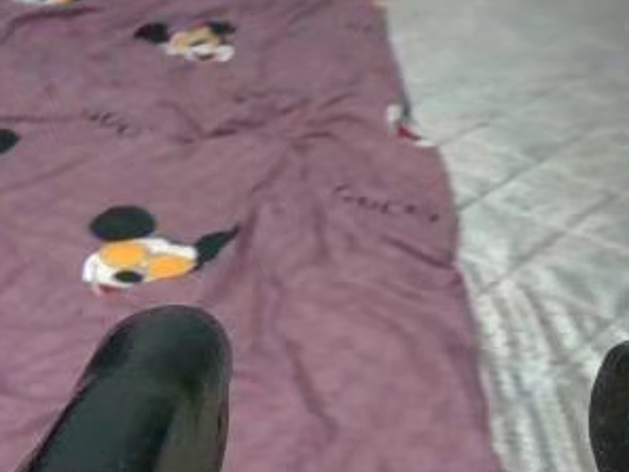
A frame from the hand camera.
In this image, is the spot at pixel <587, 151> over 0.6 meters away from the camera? yes
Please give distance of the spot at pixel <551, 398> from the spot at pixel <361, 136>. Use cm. 38.6 centimeters
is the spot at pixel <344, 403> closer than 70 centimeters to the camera yes
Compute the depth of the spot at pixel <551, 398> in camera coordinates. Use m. 0.590 meters
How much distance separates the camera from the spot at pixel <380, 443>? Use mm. 521 millimeters
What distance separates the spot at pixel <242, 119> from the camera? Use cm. 92.5 centimeters
